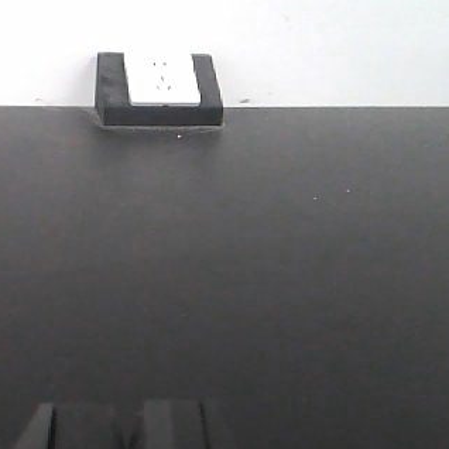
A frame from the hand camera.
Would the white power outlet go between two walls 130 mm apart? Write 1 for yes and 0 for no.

1

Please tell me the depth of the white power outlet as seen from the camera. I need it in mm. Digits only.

832

